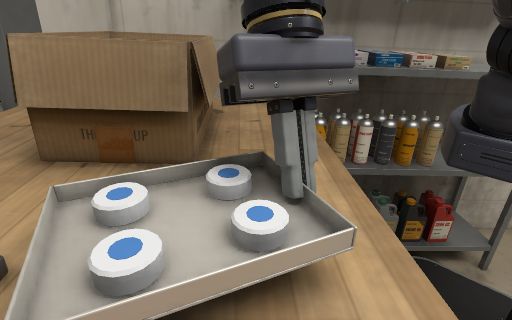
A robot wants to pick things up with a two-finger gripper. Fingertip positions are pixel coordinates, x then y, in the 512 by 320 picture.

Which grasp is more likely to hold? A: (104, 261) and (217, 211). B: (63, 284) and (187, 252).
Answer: B

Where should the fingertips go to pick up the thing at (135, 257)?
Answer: [[70, 286], [180, 250]]

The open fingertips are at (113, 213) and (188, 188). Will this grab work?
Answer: No

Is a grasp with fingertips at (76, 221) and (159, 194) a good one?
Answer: Yes

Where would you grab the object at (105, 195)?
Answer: [[78, 219], [163, 199]]

